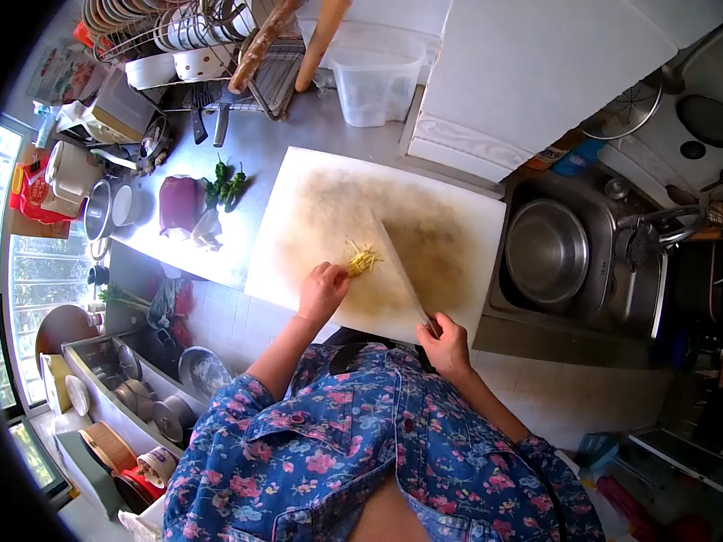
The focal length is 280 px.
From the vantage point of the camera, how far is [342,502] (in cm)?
14.3

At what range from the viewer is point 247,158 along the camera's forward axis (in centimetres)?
60.5

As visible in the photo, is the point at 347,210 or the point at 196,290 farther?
the point at 196,290

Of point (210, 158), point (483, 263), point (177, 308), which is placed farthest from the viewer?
point (177, 308)

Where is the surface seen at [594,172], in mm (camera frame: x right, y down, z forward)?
(628, -273, 525)

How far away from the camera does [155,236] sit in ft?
2.016

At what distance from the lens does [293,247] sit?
56.1cm

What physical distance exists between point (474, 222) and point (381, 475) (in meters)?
0.501

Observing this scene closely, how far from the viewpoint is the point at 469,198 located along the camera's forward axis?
541 millimetres

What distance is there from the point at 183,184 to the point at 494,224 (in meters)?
0.730

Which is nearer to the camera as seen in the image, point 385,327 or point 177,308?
point 385,327

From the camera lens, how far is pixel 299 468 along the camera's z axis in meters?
0.183

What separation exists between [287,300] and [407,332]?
25.6 cm

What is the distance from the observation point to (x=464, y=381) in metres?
0.369

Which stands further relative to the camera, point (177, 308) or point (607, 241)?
point (177, 308)

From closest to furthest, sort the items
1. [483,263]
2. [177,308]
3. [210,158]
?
1. [483,263]
2. [210,158]
3. [177,308]

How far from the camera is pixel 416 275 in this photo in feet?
1.732

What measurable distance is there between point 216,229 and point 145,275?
1.190 m

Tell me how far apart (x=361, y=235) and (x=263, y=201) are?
0.780 ft

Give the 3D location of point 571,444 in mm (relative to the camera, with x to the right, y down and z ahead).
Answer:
(1362, 1220, 1192)

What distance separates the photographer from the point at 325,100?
1.994ft

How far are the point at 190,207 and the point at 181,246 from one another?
102 mm

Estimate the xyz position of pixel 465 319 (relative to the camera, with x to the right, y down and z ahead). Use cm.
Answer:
(21.1, 10.2, 53.4)
